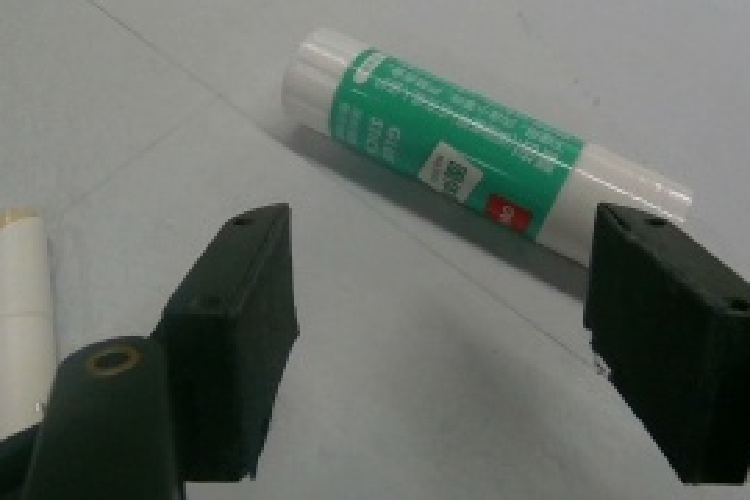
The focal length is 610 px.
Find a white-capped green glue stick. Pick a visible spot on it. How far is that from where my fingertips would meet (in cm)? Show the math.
Where the fingertips would meet: at (435, 262), depth ≈ 11.2 cm
White-capped green glue stick: at (520, 170), depth ≈ 13.2 cm
Forward = object depth - fingertip depth = 13.2 - 11.2 = 2.0 cm
Right of the fingertips ≈ 2.0 cm
Down from the fingertips ≈ -1.8 cm
Straight-line distance = sqrt(forward^2 + right^2 + down^2) = sqrt(2.0^2 + 2.0^2 + (-1.8)^2) = 3.4 cm
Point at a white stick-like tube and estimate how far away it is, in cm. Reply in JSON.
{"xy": [18, 298], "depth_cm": 12.3}
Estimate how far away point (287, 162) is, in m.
0.159
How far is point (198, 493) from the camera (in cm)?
11.7
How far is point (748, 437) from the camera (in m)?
0.072
